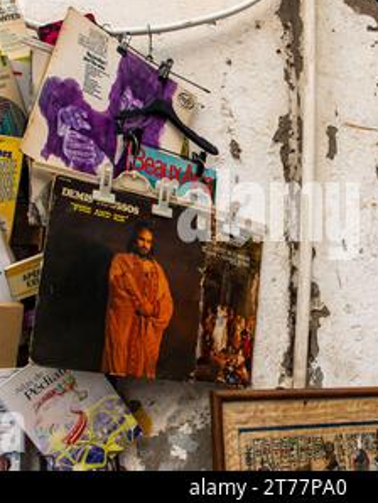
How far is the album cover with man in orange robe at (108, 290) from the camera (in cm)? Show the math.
Edge pixels: (137, 193), (112, 375)
Actual span: about 30.7 cm
Apparent span = sqrt((137 - 112)^2 + (375 - 193)^2) = 184 px
Focal length: about 740 px
Distance from the camera = focal length * actual span / apparent span = 740 * 30.7 / 184 = 123.5 cm
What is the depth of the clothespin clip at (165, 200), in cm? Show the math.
Edge pixels: (167, 178), (161, 216)
Actual span: about 6.8 cm
Apparent span = sqrt((167 - 161)^2 + (216 - 178)^2) = 38 px
Distance from the camera = focal length * actual span / apparent span = 740 * 6.8 / 38 = 132.4 cm
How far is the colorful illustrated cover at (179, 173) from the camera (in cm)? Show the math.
Edge pixels: (129, 160), (216, 187)
Actual span: about 16.5 cm
Apparent span = sqrt((216 - 129)^2 + (187 - 160)^2) = 91 px
Distance from the camera = focal length * actual span / apparent span = 740 * 16.5 / 91 = 134.2 cm
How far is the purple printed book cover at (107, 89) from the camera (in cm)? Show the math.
Edge pixels: (35, 94), (185, 148)
Actual span: about 27.6 cm
Apparent span = sqrt((185 - 35)^2 + (148 - 94)^2) = 159 px
Distance from the camera = focal length * actual span / apparent span = 740 * 27.6 / 159 = 128.5 cm
